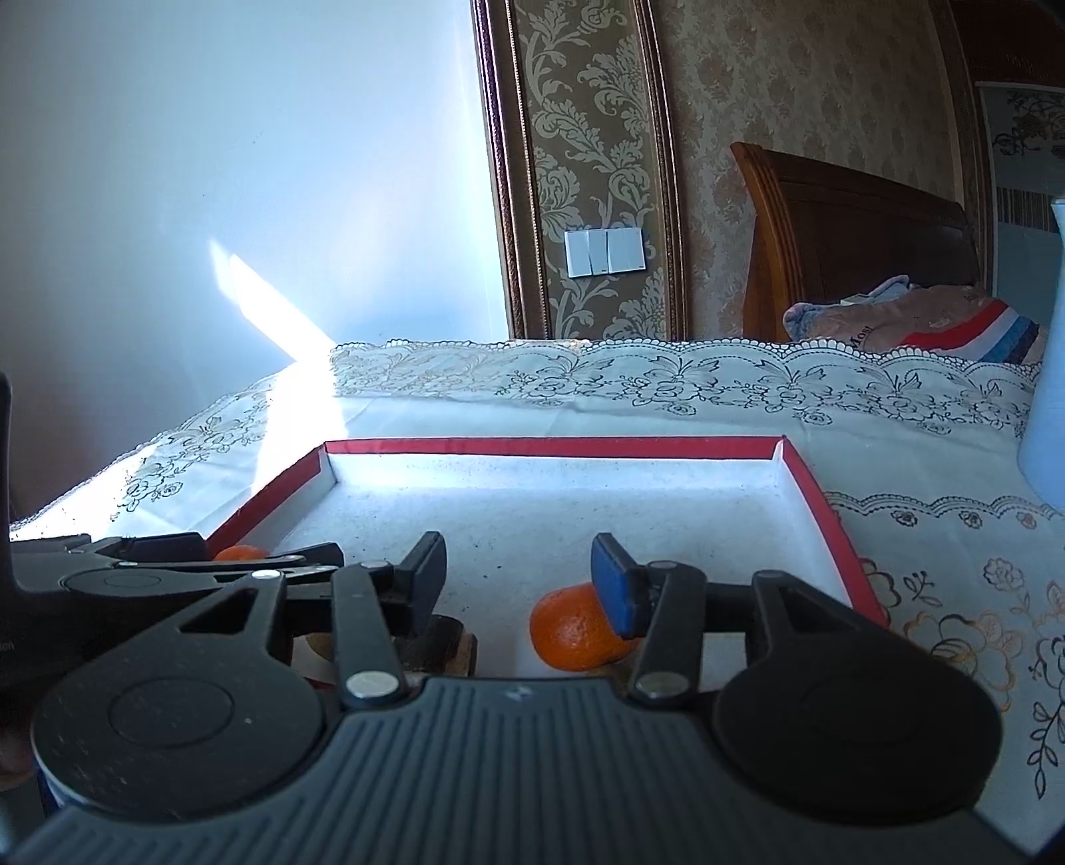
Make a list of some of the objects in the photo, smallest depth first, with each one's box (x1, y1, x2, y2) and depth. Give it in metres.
- dark brown object: [307, 615, 477, 676]; 0.165 m
- white box with red rim: [208, 437, 884, 677]; 0.285 m
- white light switch: [564, 230, 592, 278]; 0.893 m
- white light switch: [587, 229, 609, 275]; 0.902 m
- white light switch: [606, 227, 646, 273]; 0.929 m
- wooden headboard: [732, 142, 981, 342]; 1.053 m

